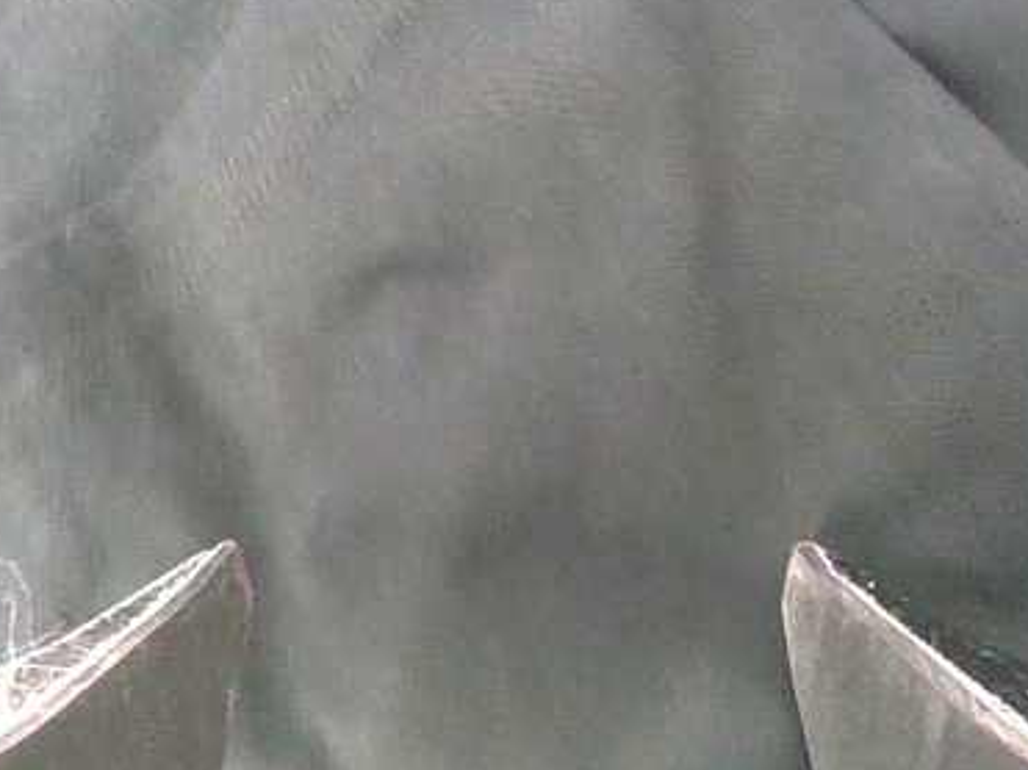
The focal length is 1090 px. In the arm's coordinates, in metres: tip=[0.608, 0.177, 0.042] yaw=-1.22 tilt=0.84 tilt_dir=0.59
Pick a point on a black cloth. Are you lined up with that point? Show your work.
Black cloth: at (522, 195)
Where the gripper would land if it went straight down: (542, 556)
Gap right in the image ≈ -0.003 m
Gap up in the image ≈ 0.054 m
Image right, in the arm's axes = (cos(yaw), sin(yaw)) = (cos(-1.22), sin(-1.22)) = (0.344, -0.939)
Image up, in the arm's axes = (-sin(yaw), cos(yaw)) = (0.939, 0.344)
Move = gap right × image right + gap up × image up = -0.003 × (0.344, -0.939) + 0.054 × (0.939, 0.344) = (0.050, 0.021) m
Target = tip + move = (0.608, 0.177) + (0.050, 0.021) = (0.658, 0.198) m
Distance to move = √(0.050² + 0.021²) = 0.054 m
Lined up (within 0.02 m)? 0.054 ≥ 0.02, so no
